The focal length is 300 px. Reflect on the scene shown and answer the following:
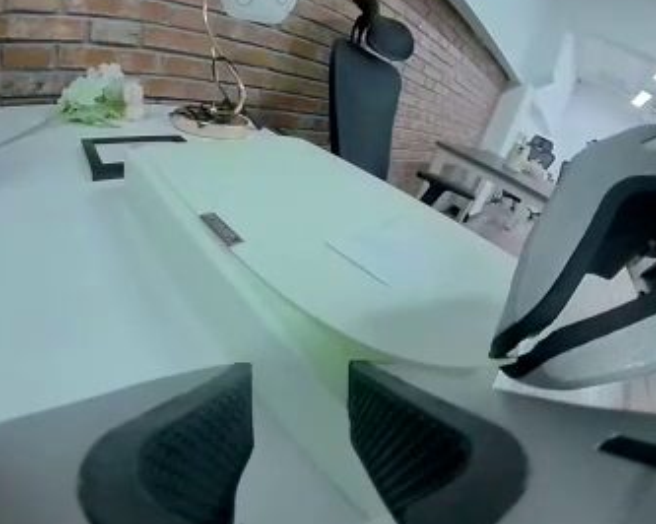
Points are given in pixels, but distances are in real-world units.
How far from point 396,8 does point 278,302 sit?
1309 millimetres

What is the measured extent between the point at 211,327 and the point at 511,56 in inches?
98.14

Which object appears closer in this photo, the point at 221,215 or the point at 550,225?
the point at 550,225

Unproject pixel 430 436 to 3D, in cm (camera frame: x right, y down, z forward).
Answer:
(2.5, 4.3, 6.7)

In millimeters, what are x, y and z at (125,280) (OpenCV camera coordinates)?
(-141, 16, 182)

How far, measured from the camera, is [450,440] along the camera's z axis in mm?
62

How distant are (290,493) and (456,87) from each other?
2073 mm

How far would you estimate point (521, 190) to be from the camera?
4.271 feet

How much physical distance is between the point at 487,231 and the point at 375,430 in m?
3.319

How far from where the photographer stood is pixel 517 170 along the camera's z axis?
160.3 cm

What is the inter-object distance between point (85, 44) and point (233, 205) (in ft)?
2.117

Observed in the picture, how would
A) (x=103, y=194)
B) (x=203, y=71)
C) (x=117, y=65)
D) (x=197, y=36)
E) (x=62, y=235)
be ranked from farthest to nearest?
1. (x=203, y=71)
2. (x=197, y=36)
3. (x=117, y=65)
4. (x=103, y=194)
5. (x=62, y=235)

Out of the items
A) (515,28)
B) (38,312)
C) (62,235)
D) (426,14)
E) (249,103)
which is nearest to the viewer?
(38,312)

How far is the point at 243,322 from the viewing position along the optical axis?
0.443 feet

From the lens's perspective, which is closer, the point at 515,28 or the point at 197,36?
the point at 197,36

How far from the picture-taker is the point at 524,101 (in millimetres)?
2244

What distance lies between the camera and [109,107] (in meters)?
0.394

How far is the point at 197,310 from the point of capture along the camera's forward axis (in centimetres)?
16.6

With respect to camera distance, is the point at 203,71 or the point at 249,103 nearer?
the point at 203,71

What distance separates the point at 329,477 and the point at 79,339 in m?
0.154

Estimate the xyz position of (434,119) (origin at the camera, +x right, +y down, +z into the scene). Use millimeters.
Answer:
(661, -848, 1633)

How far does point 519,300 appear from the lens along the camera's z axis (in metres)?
0.091

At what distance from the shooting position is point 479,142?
2536 mm
